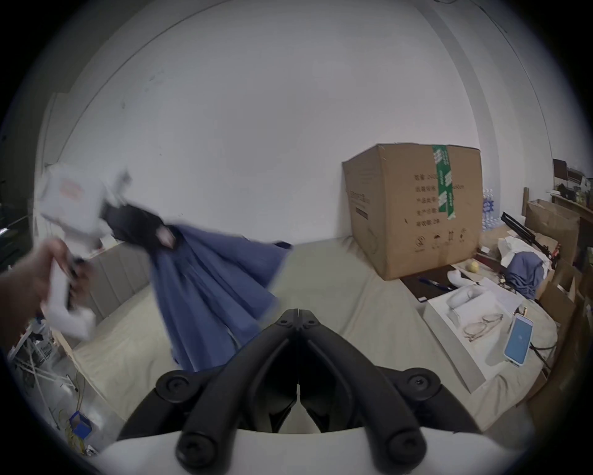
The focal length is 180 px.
1. Depth of the pen at pixel (x=430, y=282) from the viewer?
50.3 centimeters.
2. Judge whether the surface at (x=252, y=182) lies more than 51 centimeters away from the camera. (Y/N)
Y.
3. Of the surface at (x=410, y=138) and the surface at (x=414, y=365), which sits deeper in the scene?
The surface at (x=410, y=138).
